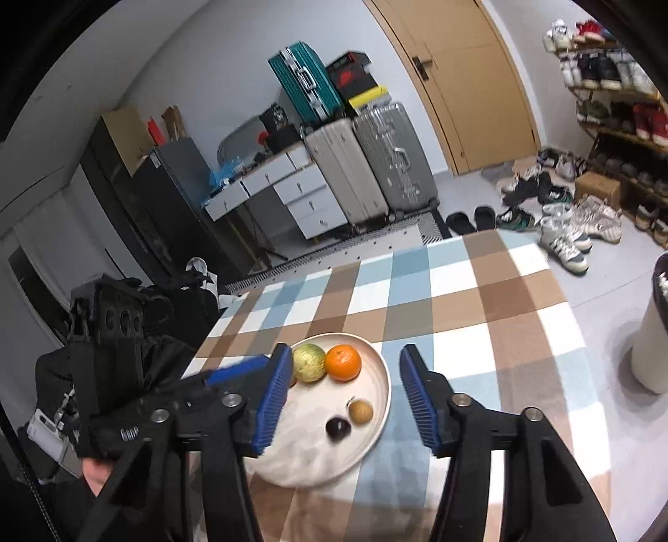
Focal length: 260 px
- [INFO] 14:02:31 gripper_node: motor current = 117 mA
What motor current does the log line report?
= The log line reports a motor current of 117 mA.
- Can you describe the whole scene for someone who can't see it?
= A black gripper with blue pads reaches over a checked tablecloth, where a round plate holds four pieces of fruit. Behind it are suitcases, a white desk with drawers and a dark cabinet against the wall. Many shoes sit on the floor and on a rack near a wooden door.
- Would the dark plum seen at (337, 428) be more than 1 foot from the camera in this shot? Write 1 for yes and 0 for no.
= 0
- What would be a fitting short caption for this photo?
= Gripper reaching toward a plate of fruit
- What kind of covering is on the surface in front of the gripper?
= It is a checked cloth in brown, blue and white.
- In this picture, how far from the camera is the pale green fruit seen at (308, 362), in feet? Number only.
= 1.0
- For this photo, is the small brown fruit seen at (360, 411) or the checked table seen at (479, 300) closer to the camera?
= small brown fruit
